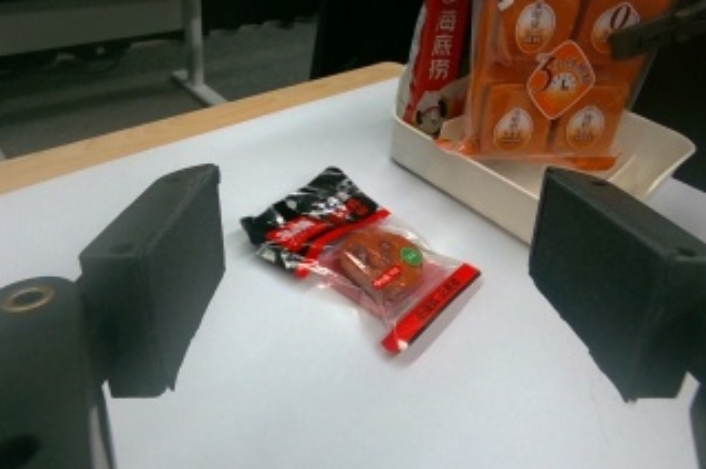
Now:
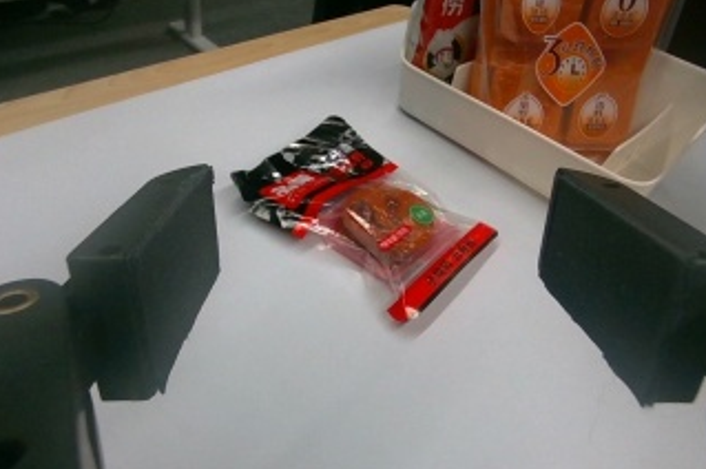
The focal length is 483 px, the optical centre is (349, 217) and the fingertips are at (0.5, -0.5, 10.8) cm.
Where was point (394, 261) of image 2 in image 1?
[386, 298]
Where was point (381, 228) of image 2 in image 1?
[375, 269]
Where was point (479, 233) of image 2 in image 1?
[463, 272]
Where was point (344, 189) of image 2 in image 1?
[341, 233]
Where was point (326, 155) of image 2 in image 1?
[325, 203]
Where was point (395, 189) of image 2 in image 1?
[387, 233]
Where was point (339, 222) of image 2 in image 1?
[337, 263]
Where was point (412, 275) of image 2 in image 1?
[403, 311]
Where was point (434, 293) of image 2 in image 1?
[423, 327]
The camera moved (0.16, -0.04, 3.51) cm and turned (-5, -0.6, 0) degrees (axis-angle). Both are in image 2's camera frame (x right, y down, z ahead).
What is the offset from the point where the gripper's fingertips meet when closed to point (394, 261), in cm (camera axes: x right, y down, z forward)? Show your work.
Same point in image 1: (386, 298)
Lens distortion: small
With the camera's turn undone = (386, 298) rotated by (5, 0.6, 0) degrees = (391, 255)
Shift in y = 255 - 261 = -6 px, too small to triangulate
Depth by eye ≈ 28.2 cm
Right of the camera = (x - centre x) * depth / focal length = (394 - 349) * 28.2 / 483 = 2.6 cm
Down from the camera = (y - centre y) * depth / focal length = (261 - 217) * 28.2 / 483 = 2.6 cm
Offset = (right, down, depth) - fingertips = (2.6, 2.6, 28.2) - (0.5, -0.5, 10.8) = (2.1, 3.1, 17.4) cm
If I closed now, would that point be between the fingertips? no
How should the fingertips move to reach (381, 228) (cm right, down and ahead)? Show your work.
Same point in image 1: (375, 269)
Lens distortion: small
With the camera's turn undone = (375, 269) rotated by (5, 0.6, 0) degrees = (380, 227)
Shift in x = 380 - 381 = -1 px, too small to triangulate
Depth by eye ≈ 29.5 cm
Right of the camera = (x - centre x) * depth / focal length = (381 - 349) * 29.5 / 483 = 2.0 cm
Down from the camera = (y - centre y) * depth / focal length = (228 - 217) * 29.5 / 483 = 0.7 cm
Offset = (right, down, depth) - fingertips = (2.0, 0.7, 29.5) - (0.5, -0.5, 10.8) = (1.5, 1.2, 18.7) cm
If I closed now, would that point be between the fingertips? no
